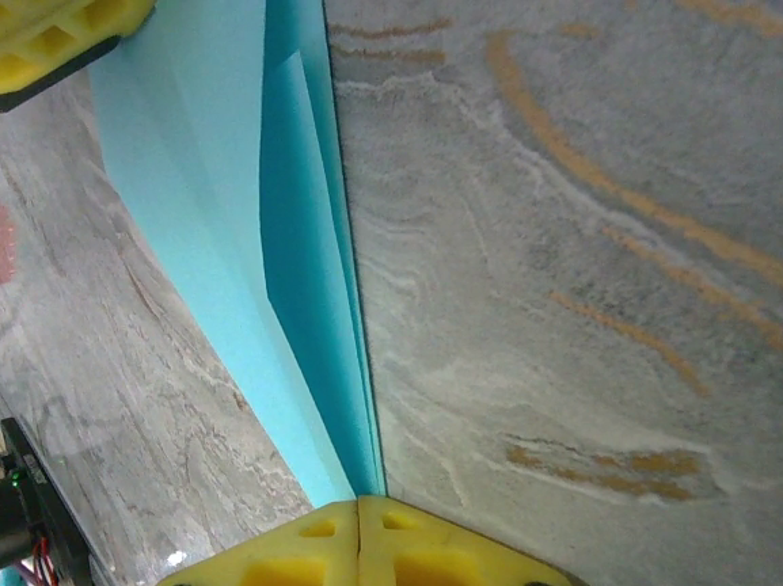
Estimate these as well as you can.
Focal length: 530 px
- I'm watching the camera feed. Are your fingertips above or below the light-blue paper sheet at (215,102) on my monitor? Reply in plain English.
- In the picture, the fingertips are below the light-blue paper sheet at (215,102).
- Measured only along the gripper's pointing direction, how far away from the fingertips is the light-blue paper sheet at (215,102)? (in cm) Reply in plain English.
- For the fingertips to be even with the light-blue paper sheet at (215,102), the arm must advance 4.0 centimetres.
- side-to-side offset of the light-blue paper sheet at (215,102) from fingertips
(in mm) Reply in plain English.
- Measured sideways from the fingers, the position of the light-blue paper sheet at (215,102) is 28 millimetres to the left.
